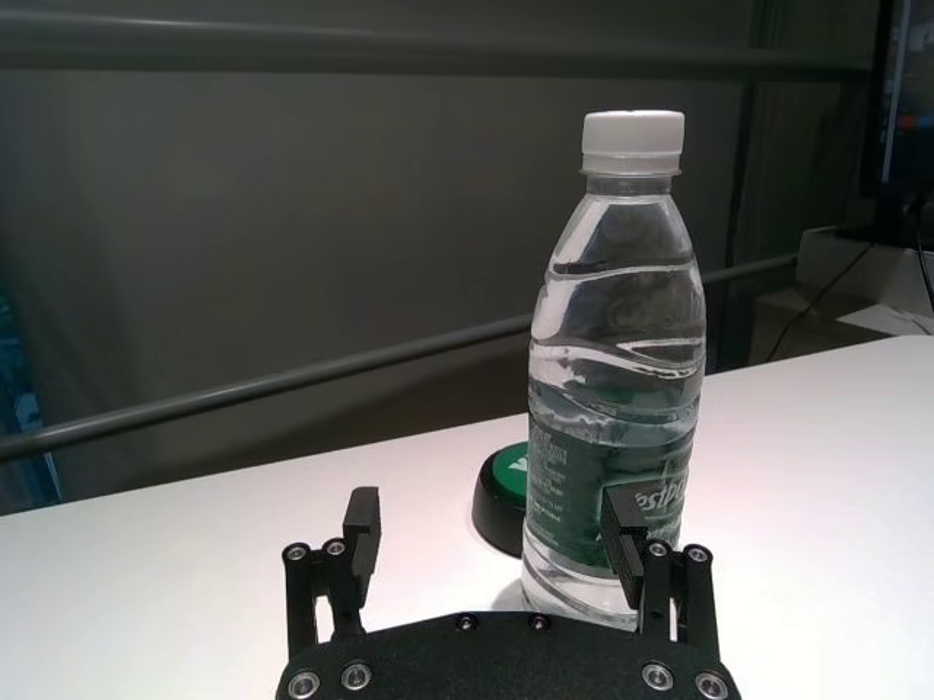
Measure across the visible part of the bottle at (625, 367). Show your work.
Actual size ≈ 6.2 cm
Endpoints: (531, 364), (703, 371)
Size in pixels = √((703 − 531)² + (371 − 364)²) = 172 px
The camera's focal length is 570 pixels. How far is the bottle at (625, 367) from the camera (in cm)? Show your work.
Depth = focal length × actual size ÷ size in pixels = 570 × 6.2 ÷ 172 = 20.5 cm
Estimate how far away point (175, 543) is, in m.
0.344
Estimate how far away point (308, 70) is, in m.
0.593
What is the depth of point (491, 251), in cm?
95.2
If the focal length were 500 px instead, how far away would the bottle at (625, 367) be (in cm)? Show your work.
Depth = focal length × actual size ÷ size in pixels = 500 × 6.2 ÷ 172 = 18.0 cm
